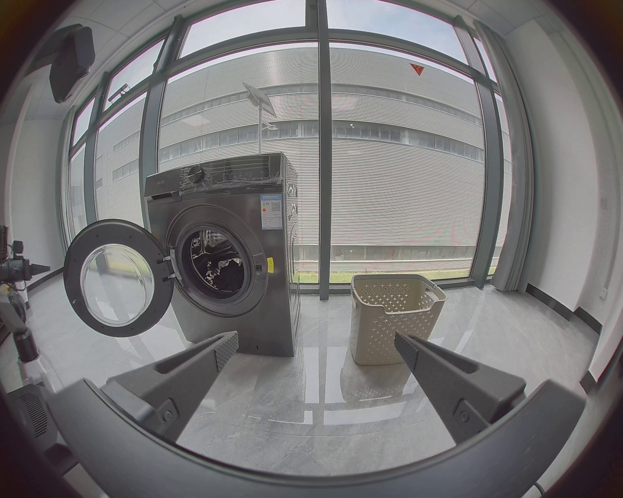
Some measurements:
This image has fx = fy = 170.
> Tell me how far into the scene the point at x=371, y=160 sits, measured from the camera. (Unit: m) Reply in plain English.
From where the picture was taken, the point at x=371, y=160 is about 1.003 meters away.
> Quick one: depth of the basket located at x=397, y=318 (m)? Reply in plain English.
The z-distance from the camera to the basket located at x=397, y=318 is 0.543 meters.
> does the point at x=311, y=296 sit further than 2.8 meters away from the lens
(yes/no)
No.
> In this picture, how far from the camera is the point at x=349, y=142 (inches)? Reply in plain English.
The point at x=349, y=142 appears at a camera distance of 38.2 inches.
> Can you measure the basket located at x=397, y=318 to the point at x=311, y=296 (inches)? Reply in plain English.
The straight-line distance between the basket located at x=397, y=318 and the point at x=311, y=296 is 29.7 inches.
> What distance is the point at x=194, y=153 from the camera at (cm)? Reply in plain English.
The camera sees the point at x=194, y=153 at a depth of 103.8 centimeters.
